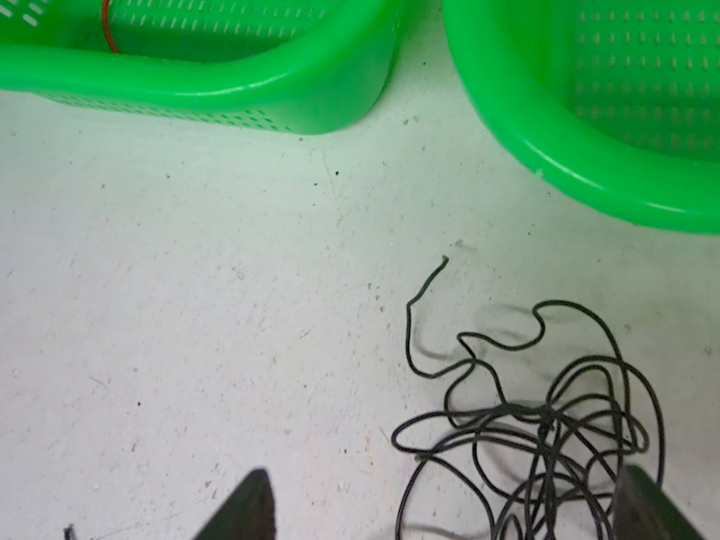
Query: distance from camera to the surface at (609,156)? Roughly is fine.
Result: 118 mm
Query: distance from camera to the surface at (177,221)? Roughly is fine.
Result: 274 mm
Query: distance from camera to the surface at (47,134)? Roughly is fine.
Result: 309 mm
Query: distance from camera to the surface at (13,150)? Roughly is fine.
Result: 313 mm
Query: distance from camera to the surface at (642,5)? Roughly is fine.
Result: 219 mm
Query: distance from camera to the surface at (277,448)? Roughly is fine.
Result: 236 mm
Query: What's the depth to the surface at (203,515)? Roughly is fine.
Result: 239 mm
